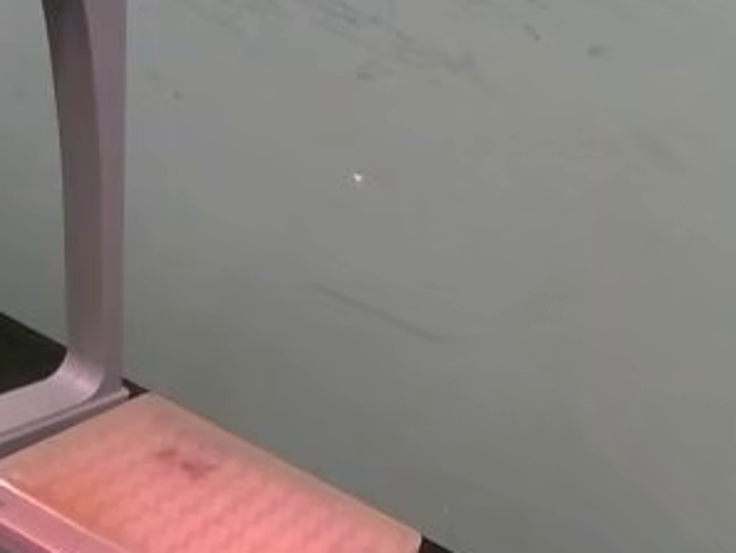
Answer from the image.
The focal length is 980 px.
Operator: What's the z-distance of the surface at [712, 85] from the camera?
Robot: approximately 59.6 cm
Operator: Looking at this photo, what's the depth of the surface at [724, 179]?
Robot: approximately 60.2 cm
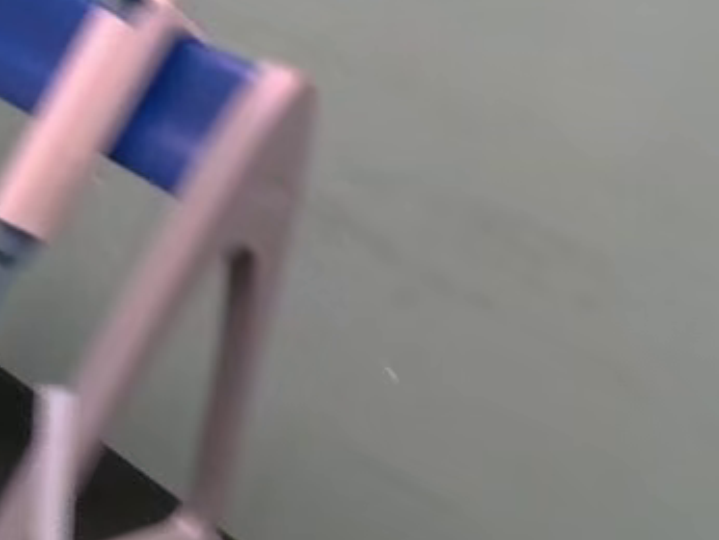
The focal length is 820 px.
Operator: What's the z-distance of the surface at [331, 518] from the camera?
Robot: approximately 78.5 cm
Operator: Looking at this photo, what's the depth of the surface at [449, 57]?
Robot: approximately 73.7 cm
